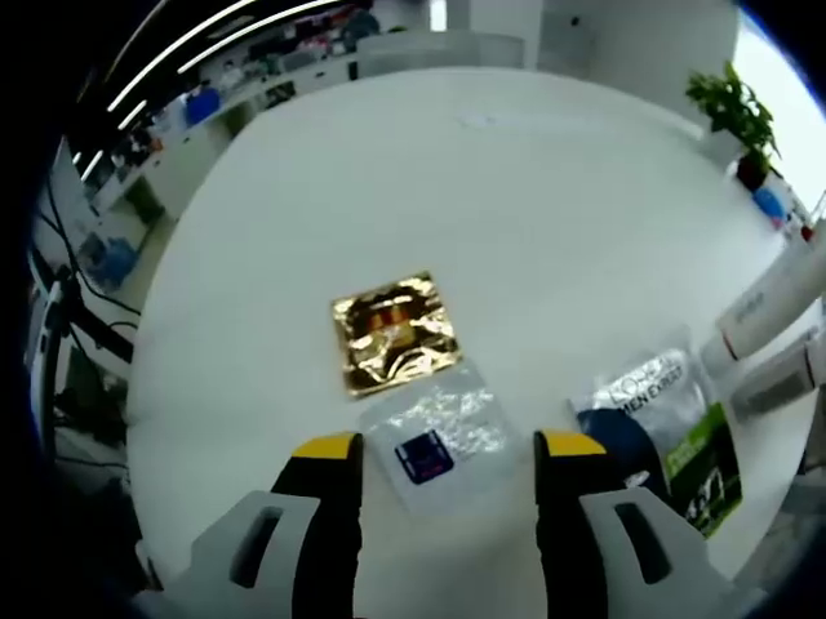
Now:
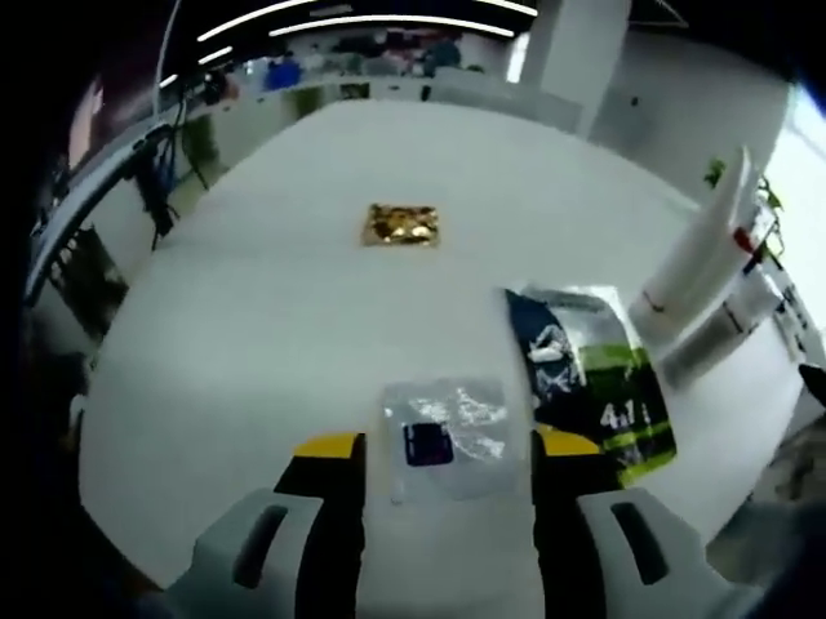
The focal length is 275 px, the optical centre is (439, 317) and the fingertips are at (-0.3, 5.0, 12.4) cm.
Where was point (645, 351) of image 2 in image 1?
[720, 404]
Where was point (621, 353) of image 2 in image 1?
[702, 428]
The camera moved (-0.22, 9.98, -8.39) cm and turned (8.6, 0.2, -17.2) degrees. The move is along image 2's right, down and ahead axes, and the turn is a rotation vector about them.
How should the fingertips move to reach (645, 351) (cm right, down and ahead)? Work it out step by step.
In image 1: (720, 404)
Lens distortion: too large to triangulate
Depth: about 17.3 cm
Right of the camera: about 16.5 cm
Down from the camera: about 2.7 cm
From the fingertips = (right, down, depth) - fingertips = (16.5, 2.7, 17.3) - (-0.3, 5.0, 12.4) = (16.8, -2.3, 4.9) cm
Between the fingers? no
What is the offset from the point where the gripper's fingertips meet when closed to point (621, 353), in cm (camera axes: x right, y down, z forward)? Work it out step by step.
In image 1: (702, 428)
Lens distortion: too large to triangulate
Depth: about 16.9 cm
Right of the camera: about 13.4 cm
Down from the camera: about 2.7 cm
From the fingertips = (right, down, depth) - fingertips = (13.4, 2.7, 16.9) - (-0.3, 5.0, 12.4) = (13.7, -2.3, 4.5) cm
Between the fingers? no
